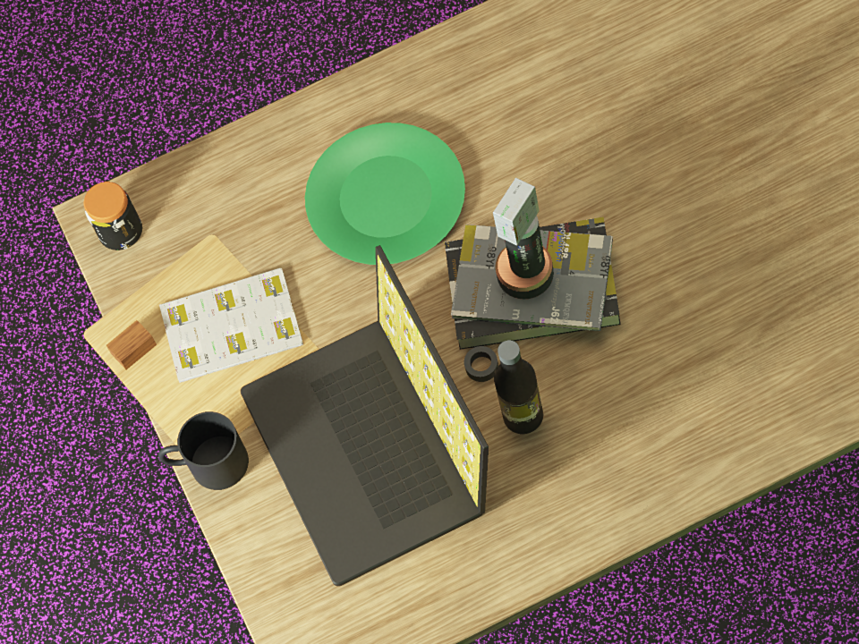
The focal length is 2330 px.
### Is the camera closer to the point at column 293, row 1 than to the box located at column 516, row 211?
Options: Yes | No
No

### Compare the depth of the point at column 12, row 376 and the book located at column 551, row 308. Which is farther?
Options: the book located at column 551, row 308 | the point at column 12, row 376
the point at column 12, row 376

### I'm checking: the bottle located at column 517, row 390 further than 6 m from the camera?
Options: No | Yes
No

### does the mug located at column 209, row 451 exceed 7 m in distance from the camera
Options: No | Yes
No

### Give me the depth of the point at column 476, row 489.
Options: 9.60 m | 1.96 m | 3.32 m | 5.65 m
3.32 m

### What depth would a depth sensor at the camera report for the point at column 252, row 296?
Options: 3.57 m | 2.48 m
3.57 m

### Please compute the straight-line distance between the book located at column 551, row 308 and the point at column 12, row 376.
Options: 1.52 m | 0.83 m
1.52 m

